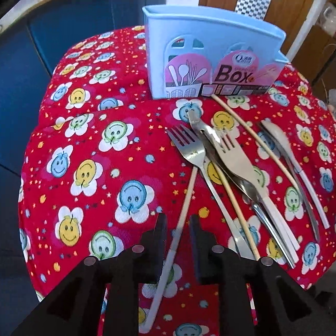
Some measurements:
Question: Between the spot at x=271, y=159 and the red smiley-flower cloth at pixel x=85, y=168, how far is it (centimetres)? Format: JSON
Answer: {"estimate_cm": 20.1}

Question: What distance separates the spot at x=218, y=79 from the camera (centimetres)? Format: JSON
Answer: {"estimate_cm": 16.0}

Question: Give the depth of the red smiley-flower cloth at pixel x=85, y=168 relative to the camera. Use centimetres. Format: JSON
Answer: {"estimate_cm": 14.9}

